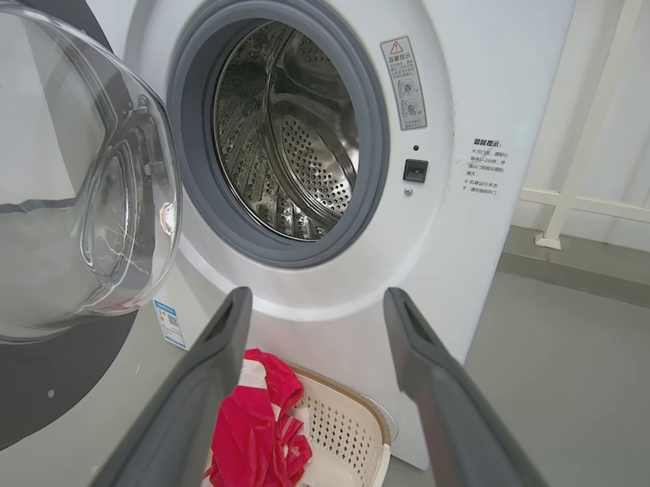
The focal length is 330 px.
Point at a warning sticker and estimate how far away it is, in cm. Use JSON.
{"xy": [404, 85], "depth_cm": 31.8}
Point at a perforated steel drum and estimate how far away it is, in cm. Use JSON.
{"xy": [286, 135], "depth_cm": 82.1}
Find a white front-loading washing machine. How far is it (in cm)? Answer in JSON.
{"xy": [483, 81], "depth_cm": 27.1}
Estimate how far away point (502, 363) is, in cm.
75.4
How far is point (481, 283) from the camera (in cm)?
34.4
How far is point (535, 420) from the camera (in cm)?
62.9
